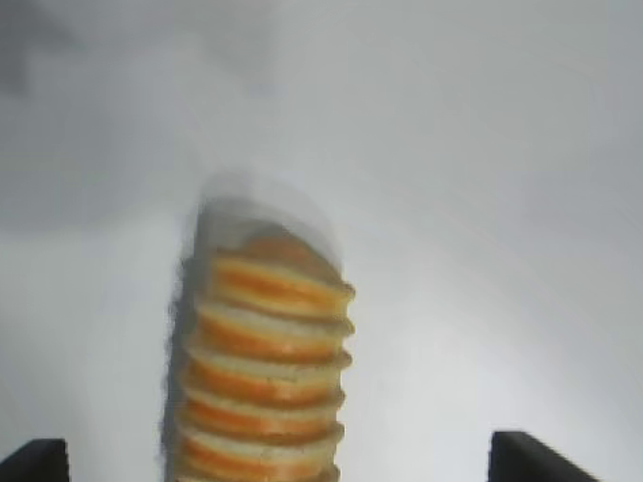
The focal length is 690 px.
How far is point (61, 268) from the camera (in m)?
0.221
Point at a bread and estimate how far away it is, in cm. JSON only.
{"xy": [259, 455], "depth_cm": 19.7}
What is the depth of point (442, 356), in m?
0.235
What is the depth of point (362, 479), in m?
0.248
